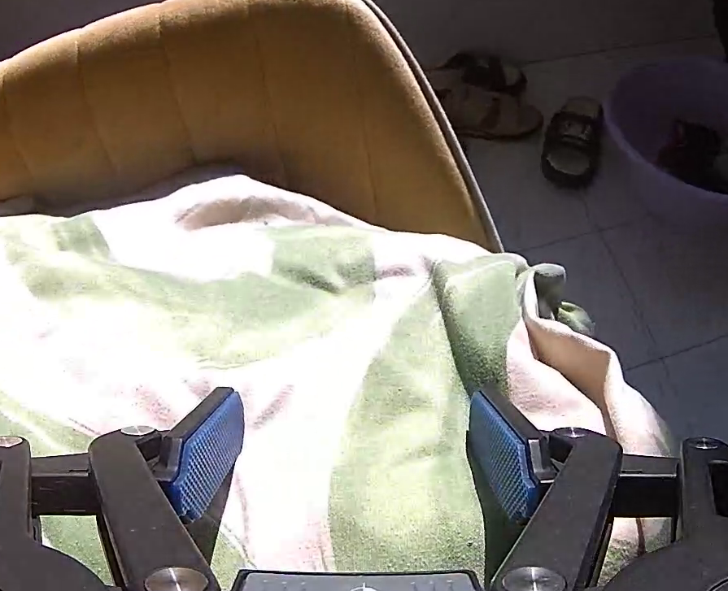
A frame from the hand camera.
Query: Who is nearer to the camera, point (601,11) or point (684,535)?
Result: point (684,535)
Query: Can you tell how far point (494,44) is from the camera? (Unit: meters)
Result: approximately 1.49 meters
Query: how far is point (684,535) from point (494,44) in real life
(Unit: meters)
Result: approximately 1.61 meters
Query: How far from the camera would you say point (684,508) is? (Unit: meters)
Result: approximately 0.07 meters
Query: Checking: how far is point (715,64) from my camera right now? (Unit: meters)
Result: approximately 1.21 meters
